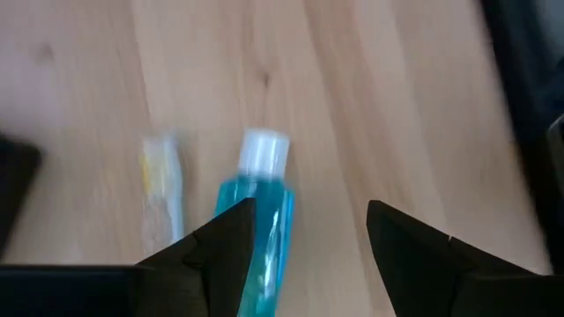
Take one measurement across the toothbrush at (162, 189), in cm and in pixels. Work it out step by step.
Actual size ≈ 1.9 cm
Opposite edges: (146, 192), (181, 187)
Size in the image = sqrt((181 - 146)^2 + (192 - 187)^2) = 35 px
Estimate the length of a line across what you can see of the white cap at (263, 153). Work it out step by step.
Actual size ≈ 2.4 cm
Opposite edges: (240, 149), (286, 157)
Size in the image = sqrt((286 - 240)^2 + (157 - 149)^2) = 47 px
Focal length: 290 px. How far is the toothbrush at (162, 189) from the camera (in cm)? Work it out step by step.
Distance = focal length * actual size / size in the image = 290 * 1.9 / 35 = 15.7 cm
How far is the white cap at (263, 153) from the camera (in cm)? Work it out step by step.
Distance = focal length * actual size / size in the image = 290 * 2.4 / 47 = 14.8 cm
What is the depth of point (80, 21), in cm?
16.5
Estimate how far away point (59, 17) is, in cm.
16.5
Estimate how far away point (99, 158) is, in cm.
15.7
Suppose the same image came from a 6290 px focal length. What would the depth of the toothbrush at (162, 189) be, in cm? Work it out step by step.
Distance = focal length * actual size / size in the image = 6290 * 1.9 / 35 = 341.5 cm
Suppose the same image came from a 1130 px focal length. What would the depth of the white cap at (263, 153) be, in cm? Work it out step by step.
Distance = focal length * actual size / size in the image = 1130 * 2.4 / 47 = 57.7 cm
